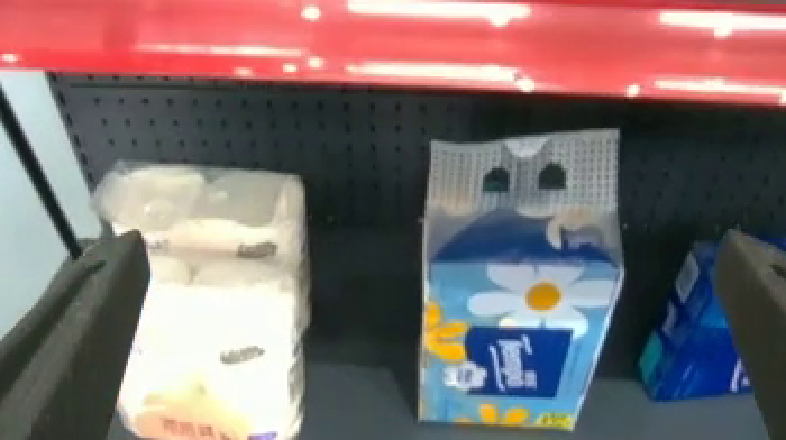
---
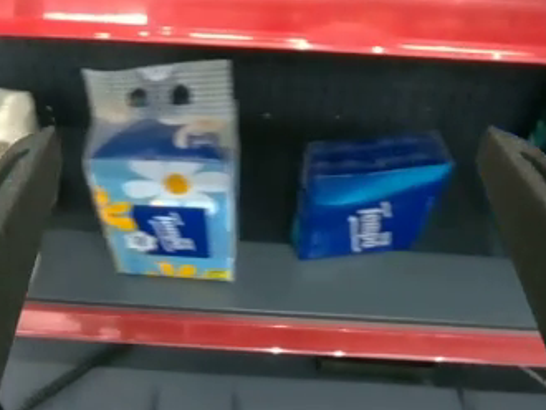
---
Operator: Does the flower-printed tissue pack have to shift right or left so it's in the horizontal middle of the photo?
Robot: Right
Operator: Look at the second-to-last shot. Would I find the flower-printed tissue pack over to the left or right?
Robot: Right
